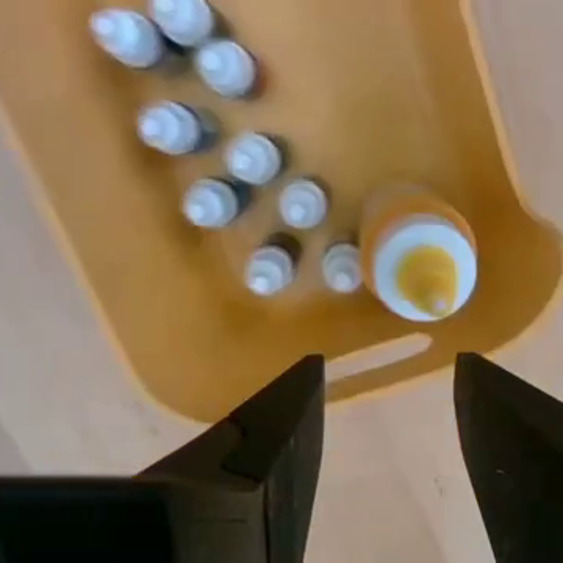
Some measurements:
Input: I need the approach-axis distance from the fingertips to the orange food coloring bottle near (421,266). Give it in inches.
Output: 1.3 in
Input: what in-plane offset gets the end effector aligned with the orange food coloring bottle near (421,266) in the wrist cam view
Give it in inches.
Output: 0.4 in right, 0.6 in up
